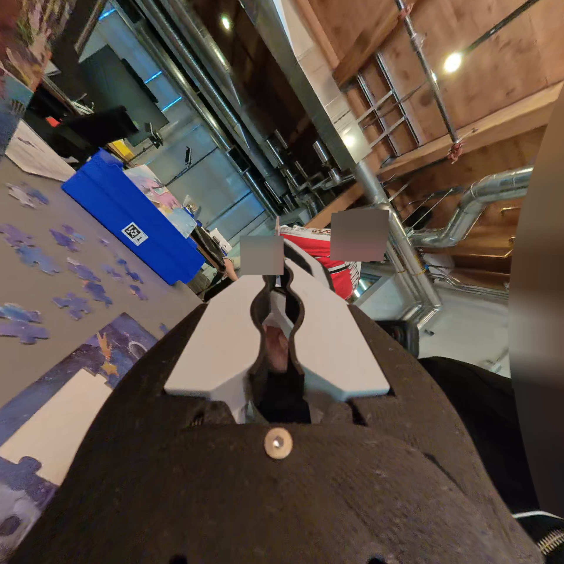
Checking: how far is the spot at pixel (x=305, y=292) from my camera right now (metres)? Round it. Around 0.10 metres.
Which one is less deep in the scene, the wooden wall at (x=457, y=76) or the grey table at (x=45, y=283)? The grey table.
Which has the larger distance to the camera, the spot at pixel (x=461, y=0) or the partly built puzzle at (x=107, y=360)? The spot at pixel (x=461, y=0).
